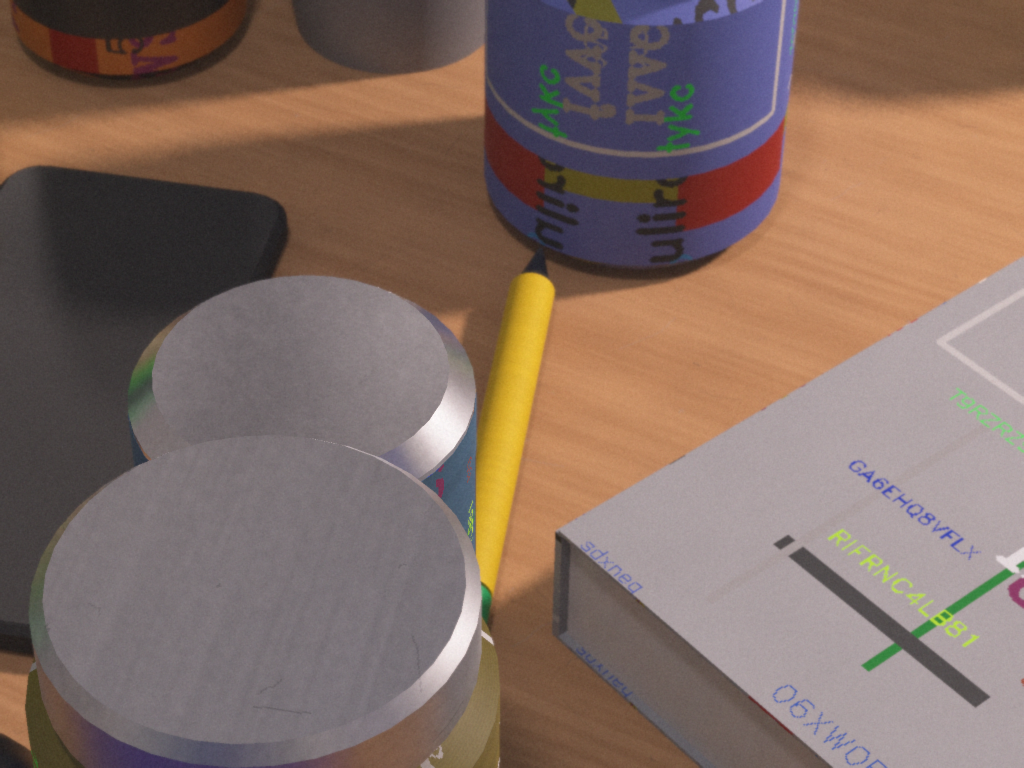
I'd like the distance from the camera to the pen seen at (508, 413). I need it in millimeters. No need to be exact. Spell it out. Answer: Five hundred fifty-eight millimetres
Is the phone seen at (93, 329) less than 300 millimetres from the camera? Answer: No
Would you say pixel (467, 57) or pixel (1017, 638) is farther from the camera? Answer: Pixel (467, 57)
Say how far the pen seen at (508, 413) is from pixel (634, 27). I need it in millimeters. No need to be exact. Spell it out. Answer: Ninety millimetres
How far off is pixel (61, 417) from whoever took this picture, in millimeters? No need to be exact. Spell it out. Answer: Five hundred fifty-nine millimetres
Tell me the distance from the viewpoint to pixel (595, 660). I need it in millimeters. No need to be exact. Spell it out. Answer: Five hundred eighteen millimetres
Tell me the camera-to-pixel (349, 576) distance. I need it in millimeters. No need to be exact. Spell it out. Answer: Three hundred twenty-eight millimetres
